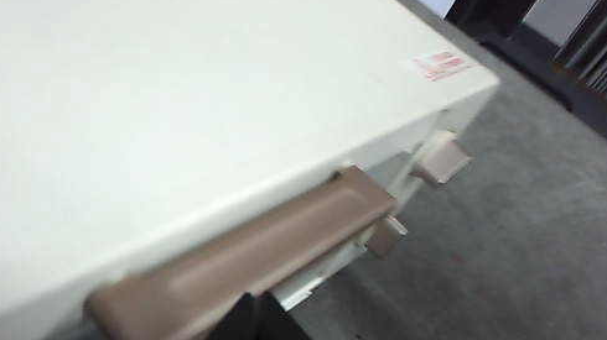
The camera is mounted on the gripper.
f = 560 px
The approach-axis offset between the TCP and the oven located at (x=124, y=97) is 10.3 cm.
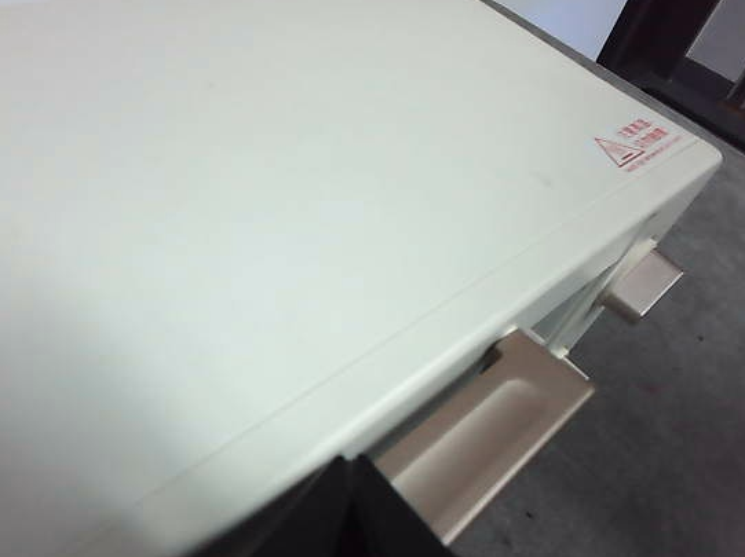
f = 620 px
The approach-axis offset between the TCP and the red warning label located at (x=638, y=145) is 13.8 cm.
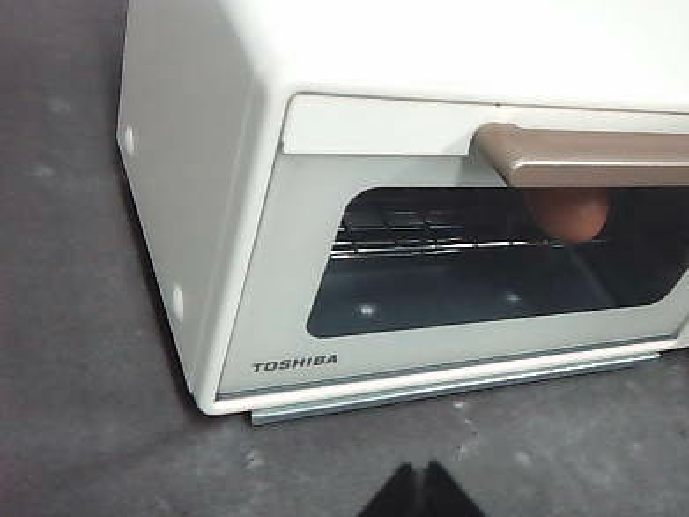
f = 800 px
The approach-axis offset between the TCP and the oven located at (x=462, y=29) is 22.7 cm.
